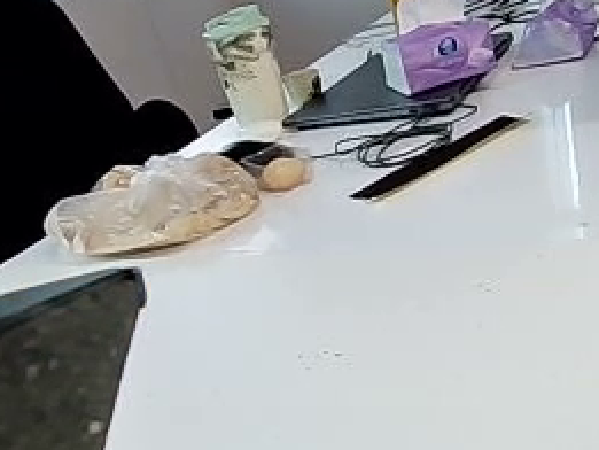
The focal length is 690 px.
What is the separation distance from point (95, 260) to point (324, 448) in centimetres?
38.2

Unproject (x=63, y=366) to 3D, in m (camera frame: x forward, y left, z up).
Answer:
(0.083, 0.026, -0.016)

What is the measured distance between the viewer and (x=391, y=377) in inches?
13.66

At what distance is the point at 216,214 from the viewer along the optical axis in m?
0.623

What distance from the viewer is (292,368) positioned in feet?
1.258

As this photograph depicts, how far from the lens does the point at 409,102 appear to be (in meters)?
0.770

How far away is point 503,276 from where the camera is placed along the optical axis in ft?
1.304

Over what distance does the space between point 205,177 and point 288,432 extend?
346mm

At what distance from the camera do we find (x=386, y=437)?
310mm

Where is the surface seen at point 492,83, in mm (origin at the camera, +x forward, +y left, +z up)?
(785, -222, 164)

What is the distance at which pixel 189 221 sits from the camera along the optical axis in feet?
2.023

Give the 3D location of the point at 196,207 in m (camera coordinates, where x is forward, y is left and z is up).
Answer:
(0.624, 0.087, 0.014)

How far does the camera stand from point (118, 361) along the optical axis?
9.5cm

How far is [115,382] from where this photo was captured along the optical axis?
0.094m
